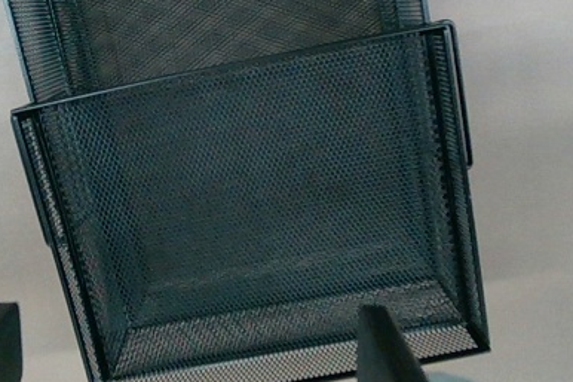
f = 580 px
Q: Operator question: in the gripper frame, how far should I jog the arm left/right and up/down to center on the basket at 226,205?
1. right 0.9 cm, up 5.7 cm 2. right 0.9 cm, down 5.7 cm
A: 2
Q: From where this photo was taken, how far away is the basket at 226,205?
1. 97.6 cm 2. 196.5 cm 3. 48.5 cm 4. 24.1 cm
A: 3
